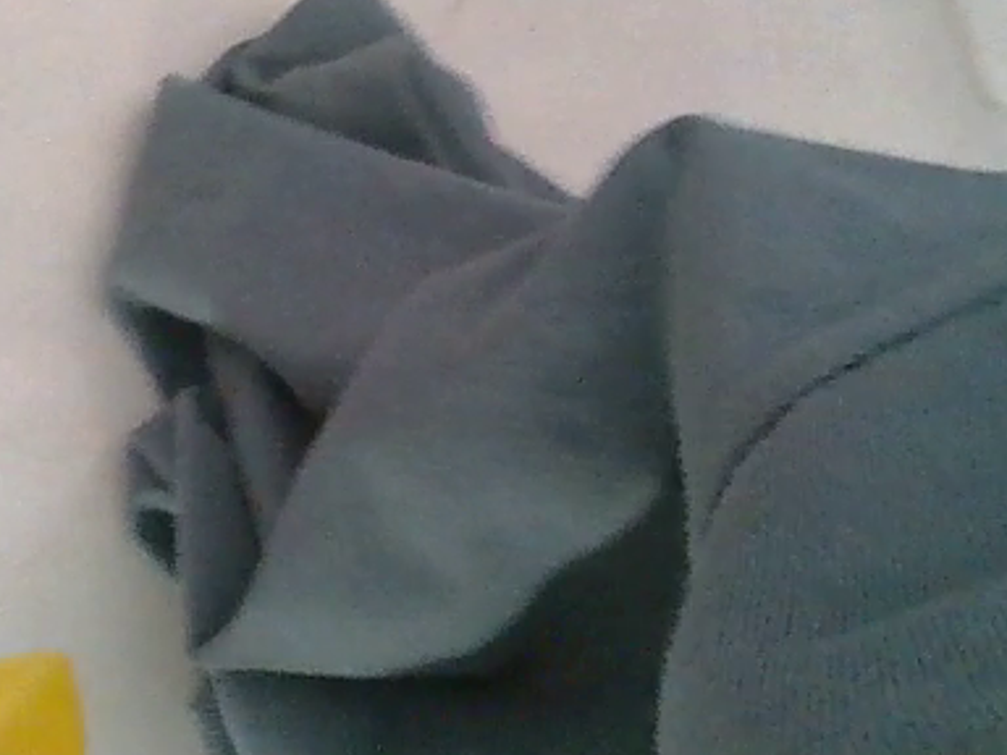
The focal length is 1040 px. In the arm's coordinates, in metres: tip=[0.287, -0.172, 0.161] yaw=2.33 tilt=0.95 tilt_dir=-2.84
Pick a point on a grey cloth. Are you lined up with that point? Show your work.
Grey cloth: at (866, 407)
Going straight down, the gripper lands at: (5, 716)
Offset right in the picture ≈ 0.033 m
Offset up in the picture ≈ 0.024 m
Picture right, in the arm's axes = (cos(yaw), sin(yaw)) = (cos(2.33), sin(2.33)) = (-0.688, 0.725)
Picture up, in the arm's axes = (-sin(yaw), cos(yaw)) = (-0.725, -0.688)
Move = offset right × picture right + offset up × picture up = 0.033 × (-0.688, 0.725) + 0.024 × (-0.725, -0.688) = (-0.040, 0.007) m
Goal = tip + move = (0.287, -0.172) + (-0.040, 0.007) = (0.247, -0.165) m
Distance to move = √((-0.040)² + 0.007²) = 0.041 m
Lined up (within 0.02 m)? 0.041 ≥ 0.02, so no
